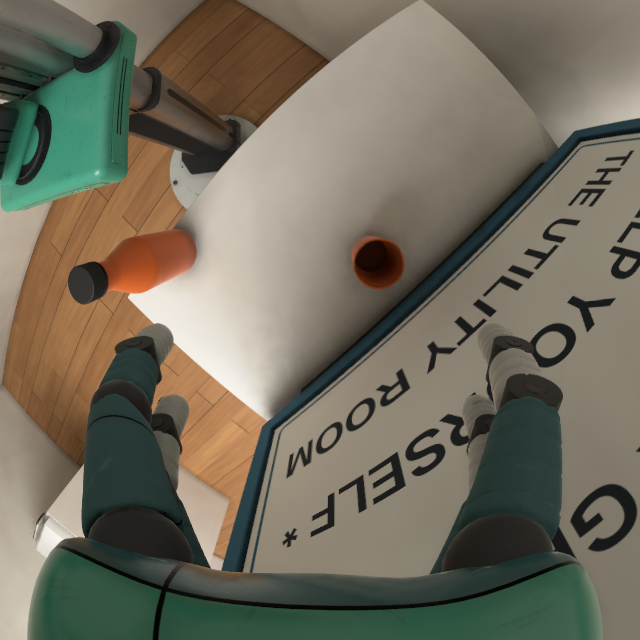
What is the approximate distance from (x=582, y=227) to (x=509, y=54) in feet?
1.63

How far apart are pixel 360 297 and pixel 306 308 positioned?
0.08 meters

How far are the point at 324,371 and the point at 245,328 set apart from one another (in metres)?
0.14

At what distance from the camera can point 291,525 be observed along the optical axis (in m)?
0.26

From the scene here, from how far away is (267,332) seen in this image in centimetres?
48.2

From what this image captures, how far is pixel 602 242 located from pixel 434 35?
0.39 m

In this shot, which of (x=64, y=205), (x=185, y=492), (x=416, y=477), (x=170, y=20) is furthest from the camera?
(x=185, y=492)

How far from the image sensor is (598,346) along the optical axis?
0.14m

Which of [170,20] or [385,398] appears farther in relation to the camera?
[170,20]

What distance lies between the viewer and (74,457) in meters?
1.97

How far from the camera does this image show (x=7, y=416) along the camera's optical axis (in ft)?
5.47

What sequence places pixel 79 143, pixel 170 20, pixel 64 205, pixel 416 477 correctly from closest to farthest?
pixel 416 477, pixel 79 143, pixel 170 20, pixel 64 205

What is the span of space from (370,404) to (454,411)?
0.12m

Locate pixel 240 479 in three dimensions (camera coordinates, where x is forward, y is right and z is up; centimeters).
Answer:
(187.1, -53.0, -106.4)

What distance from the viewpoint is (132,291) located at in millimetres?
317

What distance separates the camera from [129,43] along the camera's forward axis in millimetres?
286

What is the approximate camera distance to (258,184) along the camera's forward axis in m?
0.41

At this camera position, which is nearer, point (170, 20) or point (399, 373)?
point (399, 373)

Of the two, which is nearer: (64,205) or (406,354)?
(406,354)

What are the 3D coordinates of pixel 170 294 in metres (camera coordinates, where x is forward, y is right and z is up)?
(0.466, -0.240, 0.041)

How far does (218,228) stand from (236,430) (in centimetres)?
154.8

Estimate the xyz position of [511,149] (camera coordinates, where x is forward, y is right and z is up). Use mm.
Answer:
(371, 293, 261)

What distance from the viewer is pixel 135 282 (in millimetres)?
305
